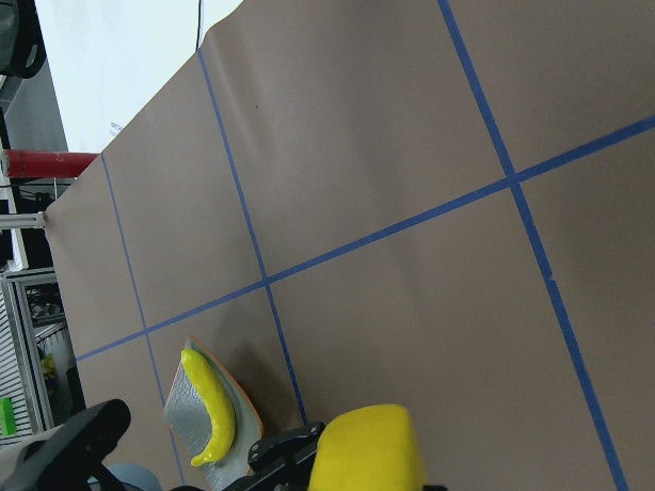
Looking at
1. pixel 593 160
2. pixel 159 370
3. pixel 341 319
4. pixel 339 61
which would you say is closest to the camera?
pixel 593 160

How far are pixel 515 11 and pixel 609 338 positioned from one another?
0.320 metres

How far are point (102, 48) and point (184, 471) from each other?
3.313 feet

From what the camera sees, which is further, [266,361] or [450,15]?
[266,361]

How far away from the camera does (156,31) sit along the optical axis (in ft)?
3.483

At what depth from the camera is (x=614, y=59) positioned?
0.424 meters

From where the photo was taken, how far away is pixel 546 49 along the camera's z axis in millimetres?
459

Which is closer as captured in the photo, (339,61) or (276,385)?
(339,61)

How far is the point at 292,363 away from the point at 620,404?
0.428 meters

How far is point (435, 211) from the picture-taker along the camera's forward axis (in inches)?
21.76

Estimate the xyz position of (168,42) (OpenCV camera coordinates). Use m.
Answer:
(-0.338, -0.431, 1.036)

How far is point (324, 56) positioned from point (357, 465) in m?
0.558

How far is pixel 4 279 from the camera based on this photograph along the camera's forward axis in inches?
69.73

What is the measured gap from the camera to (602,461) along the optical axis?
46.6 cm

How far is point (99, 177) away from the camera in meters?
1.084

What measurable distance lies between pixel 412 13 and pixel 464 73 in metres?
0.097

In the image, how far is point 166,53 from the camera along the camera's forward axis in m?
1.043

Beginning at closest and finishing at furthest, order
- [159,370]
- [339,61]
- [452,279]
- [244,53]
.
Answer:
1. [452,279]
2. [339,61]
3. [244,53]
4. [159,370]

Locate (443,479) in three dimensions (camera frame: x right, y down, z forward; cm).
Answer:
(13.7, 27.7, 58.4)

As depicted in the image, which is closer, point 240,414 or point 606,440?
point 606,440

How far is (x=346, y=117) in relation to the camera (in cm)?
62.0

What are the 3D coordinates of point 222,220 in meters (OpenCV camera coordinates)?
(-0.173, -0.041, 0.809)

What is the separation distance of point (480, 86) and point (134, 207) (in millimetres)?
742
